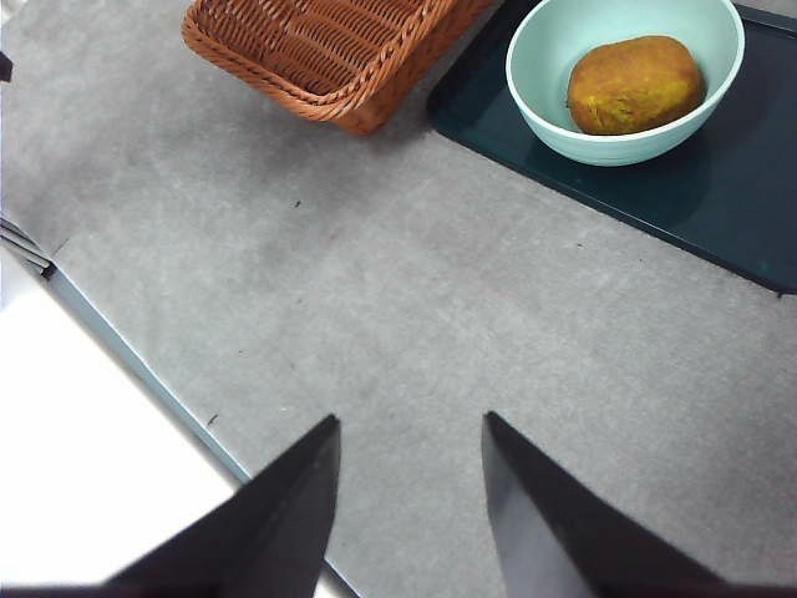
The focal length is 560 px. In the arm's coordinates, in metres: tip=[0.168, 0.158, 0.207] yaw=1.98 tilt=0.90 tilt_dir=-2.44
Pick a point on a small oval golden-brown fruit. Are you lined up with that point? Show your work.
Small oval golden-brown fruit: pixel (633, 84)
Where the gripper would land if it went straight down: (530, 520)
Gap right in the picture ~ 0.081 m
Gap up in the picture ~ 0.210 m
Picture right, in the arm's axes = (cos(yaw), sin(yaw)) = (cos(1.98), sin(1.98)) = (-0.398, 0.917)
Picture up, in the arm's axes = (-sin(yaw), cos(yaw)) = (-0.917, -0.398)
Move = gap right * picture right + gap up * picture up = 0.081 * (-0.398, 0.917) + 0.210 * (-0.917, -0.398) = (-0.225, -0.009) m
New position = tip + move = (0.168, 0.158) + (-0.225, -0.009) = (-0.057, 0.149) m
Length of the move = sqrt((-0.225)**2 + (-0.009)**2) = 0.225 m
Lined up (within 0.02 m)? 0.225 >= 0.02, so no
